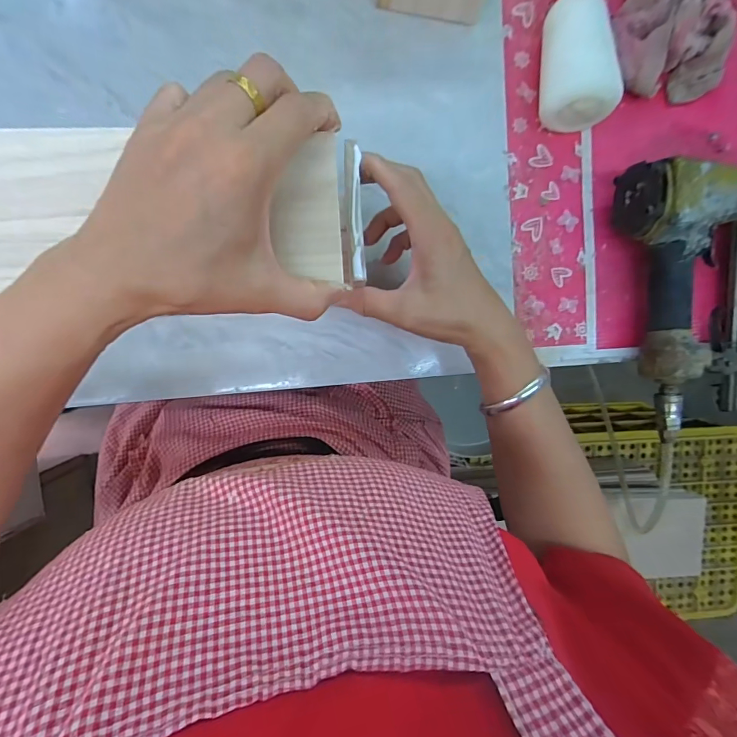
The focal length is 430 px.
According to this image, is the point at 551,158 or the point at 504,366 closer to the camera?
the point at 504,366

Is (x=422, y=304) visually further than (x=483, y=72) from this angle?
No

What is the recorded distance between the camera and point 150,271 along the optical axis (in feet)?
0.652

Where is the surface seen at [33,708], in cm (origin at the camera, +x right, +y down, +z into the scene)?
(-11.3, 11.5, 14.7)

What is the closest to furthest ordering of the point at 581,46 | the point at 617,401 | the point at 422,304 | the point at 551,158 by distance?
the point at 422,304, the point at 581,46, the point at 551,158, the point at 617,401

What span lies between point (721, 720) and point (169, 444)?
1.366 ft

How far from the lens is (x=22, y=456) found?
0.228 m

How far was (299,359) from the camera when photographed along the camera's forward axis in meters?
0.404

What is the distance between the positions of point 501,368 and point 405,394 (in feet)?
0.592

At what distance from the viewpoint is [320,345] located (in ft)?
1.334

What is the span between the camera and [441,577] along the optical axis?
0.634 ft

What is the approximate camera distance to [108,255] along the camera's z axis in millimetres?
199

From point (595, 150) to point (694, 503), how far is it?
545 mm

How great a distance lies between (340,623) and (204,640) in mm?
54

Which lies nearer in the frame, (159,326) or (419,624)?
(419,624)

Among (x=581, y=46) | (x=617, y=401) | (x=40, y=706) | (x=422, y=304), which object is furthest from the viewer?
(x=617, y=401)

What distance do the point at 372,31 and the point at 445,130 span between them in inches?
4.17

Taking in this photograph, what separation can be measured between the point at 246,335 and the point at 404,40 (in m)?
0.295

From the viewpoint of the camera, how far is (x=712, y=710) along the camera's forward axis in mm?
184

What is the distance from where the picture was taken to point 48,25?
14.47 inches

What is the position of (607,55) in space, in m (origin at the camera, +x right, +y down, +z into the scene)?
(0.198, -0.257, 0.355)

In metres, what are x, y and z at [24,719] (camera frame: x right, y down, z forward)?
(-0.114, 0.117, 0.144)

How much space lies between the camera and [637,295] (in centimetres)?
41.0
